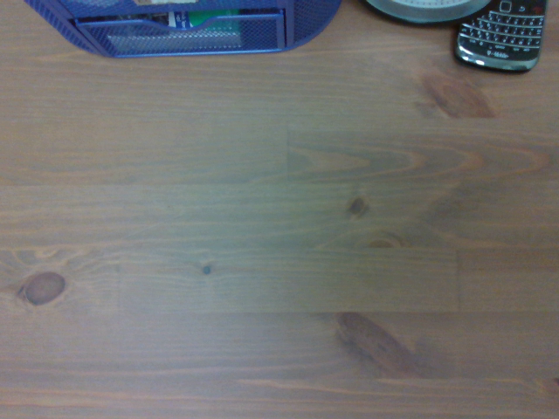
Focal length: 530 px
Q: Distance of the blue organizer @ <189, 25> from the lens?
A: Approximately 33.6 centimeters
Q: In this picture, how far from the camera is the black phone?
A: Approximately 35.8 centimeters
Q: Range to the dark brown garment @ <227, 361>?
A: This image doesn't seem to have a dark brown garment in it.
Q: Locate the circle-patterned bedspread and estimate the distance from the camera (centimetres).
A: I don't see any circle-patterned bedspread in this image.
